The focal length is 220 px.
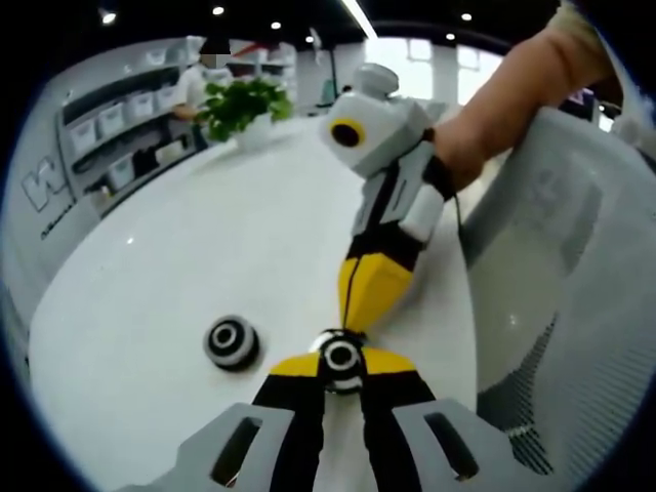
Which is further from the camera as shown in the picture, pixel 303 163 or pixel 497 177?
pixel 303 163

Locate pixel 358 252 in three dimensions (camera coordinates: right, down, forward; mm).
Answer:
(15, 0, 152)

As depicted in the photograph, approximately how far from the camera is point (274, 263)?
0.714ft

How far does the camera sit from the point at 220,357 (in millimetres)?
122

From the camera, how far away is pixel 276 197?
0.338m

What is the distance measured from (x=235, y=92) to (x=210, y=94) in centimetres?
12.7

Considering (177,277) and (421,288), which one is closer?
(421,288)

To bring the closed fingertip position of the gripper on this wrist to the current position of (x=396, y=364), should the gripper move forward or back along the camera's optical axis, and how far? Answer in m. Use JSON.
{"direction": "back", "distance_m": 0.028}

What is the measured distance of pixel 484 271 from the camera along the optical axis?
3.970ft

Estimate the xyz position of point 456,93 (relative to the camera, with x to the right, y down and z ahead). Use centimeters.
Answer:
(254.3, -334.2, 317.3)

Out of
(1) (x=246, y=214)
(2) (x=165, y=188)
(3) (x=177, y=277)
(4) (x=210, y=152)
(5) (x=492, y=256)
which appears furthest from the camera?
(5) (x=492, y=256)

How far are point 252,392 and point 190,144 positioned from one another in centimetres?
283.0

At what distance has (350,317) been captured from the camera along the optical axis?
12.9 centimetres

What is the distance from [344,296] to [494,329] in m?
1.208

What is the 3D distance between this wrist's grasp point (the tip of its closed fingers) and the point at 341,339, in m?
0.015

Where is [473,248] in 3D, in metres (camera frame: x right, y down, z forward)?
(0.162, -0.004, 0.222)

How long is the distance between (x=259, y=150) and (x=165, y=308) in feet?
2.089

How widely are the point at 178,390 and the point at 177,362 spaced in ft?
0.088

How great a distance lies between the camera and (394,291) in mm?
120

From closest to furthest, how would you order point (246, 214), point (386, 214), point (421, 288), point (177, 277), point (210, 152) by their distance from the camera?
point (386, 214)
point (421, 288)
point (177, 277)
point (246, 214)
point (210, 152)

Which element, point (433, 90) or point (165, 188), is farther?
point (433, 90)

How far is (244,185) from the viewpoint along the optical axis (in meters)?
0.407

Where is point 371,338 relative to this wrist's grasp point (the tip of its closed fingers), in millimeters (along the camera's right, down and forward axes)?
(22, 5, 33)

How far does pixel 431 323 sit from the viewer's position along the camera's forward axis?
0.152m

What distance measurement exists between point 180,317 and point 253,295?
84mm

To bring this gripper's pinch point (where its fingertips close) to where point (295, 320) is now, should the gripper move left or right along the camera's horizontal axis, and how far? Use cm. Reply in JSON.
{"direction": "left", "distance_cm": 3.6}

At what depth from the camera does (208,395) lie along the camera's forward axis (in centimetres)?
11.5
